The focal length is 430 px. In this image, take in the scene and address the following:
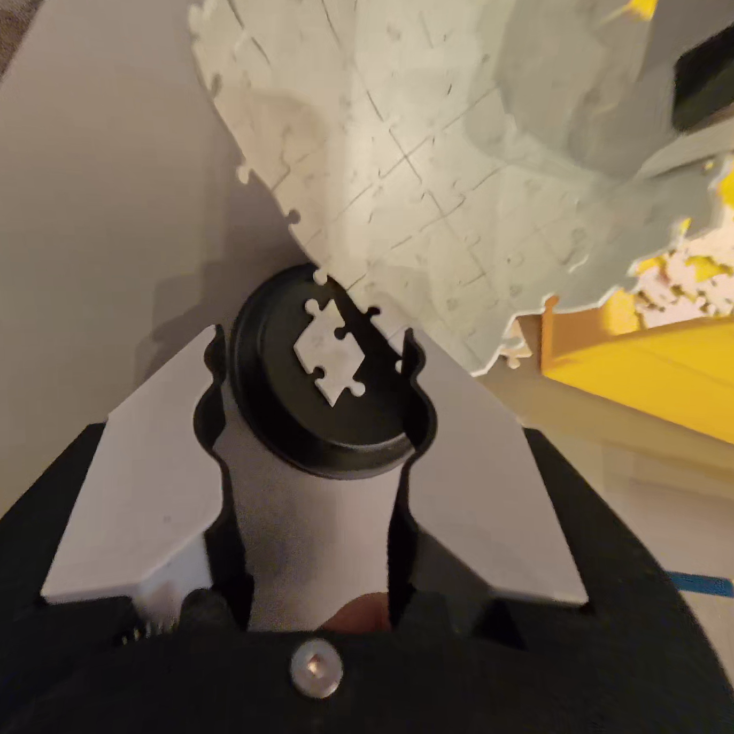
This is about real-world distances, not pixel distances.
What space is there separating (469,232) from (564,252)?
1.41 inches

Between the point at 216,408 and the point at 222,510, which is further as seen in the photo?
the point at 216,408

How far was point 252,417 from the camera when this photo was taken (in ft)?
0.493

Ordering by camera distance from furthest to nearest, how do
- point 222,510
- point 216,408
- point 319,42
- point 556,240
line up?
point 556,240
point 319,42
point 216,408
point 222,510

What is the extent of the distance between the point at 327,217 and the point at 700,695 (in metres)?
0.159

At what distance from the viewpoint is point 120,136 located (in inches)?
6.52

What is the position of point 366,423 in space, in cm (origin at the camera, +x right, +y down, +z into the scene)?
(-0.2, 2.2, 16.6)

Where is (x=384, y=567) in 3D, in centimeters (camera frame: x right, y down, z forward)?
(0.5, 7.4, 15.8)

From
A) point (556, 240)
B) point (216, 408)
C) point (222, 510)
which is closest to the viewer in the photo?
point (222, 510)

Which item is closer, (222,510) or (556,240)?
(222,510)

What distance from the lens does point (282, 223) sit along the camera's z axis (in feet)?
0.609

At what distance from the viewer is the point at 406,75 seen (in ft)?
0.501

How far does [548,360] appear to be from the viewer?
21.4cm

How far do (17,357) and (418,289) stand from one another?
146mm

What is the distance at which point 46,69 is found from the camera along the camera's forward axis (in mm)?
160

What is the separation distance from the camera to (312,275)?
17.3cm

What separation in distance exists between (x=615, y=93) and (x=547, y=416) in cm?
13.0

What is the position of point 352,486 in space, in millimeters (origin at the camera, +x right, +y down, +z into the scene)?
(-7, 46, 163)

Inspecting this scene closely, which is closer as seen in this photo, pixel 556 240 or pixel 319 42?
pixel 319 42

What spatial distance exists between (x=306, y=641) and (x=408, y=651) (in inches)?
0.48

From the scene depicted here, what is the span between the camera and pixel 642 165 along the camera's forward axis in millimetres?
120

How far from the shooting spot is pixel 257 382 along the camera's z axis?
0.152 metres

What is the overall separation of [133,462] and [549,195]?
156 millimetres
